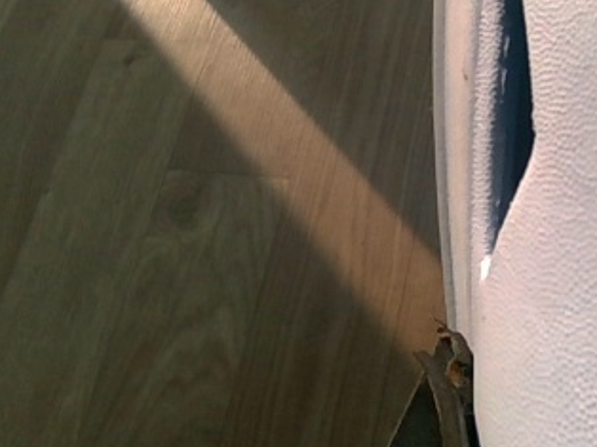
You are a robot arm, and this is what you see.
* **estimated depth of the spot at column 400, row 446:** 3 inches.
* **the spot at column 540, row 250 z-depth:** 3 inches.
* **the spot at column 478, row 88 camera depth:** 3 inches.
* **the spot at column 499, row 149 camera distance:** 3 inches.
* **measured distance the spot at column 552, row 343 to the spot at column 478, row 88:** 1 inch.
